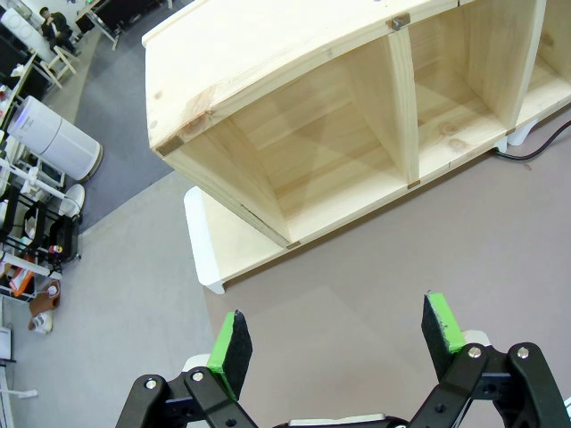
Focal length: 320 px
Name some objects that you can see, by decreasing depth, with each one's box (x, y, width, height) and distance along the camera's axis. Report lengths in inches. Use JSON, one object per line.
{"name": "wooden stool", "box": [40, 46, 37, 43], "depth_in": 132.0}
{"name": "white air purifier", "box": [8, 96, 95, 85], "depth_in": 77.7}
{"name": "white shoe", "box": [32, 310, 21, 24], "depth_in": 71.2}
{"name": "wooden shelf", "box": [184, 187, 103, 99], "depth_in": 20.0}
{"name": "wooden shelf", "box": [259, 103, 148, 138], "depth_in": 18.4}
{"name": "wooden shelf", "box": [415, 62, 91, 117], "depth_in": 16.5}

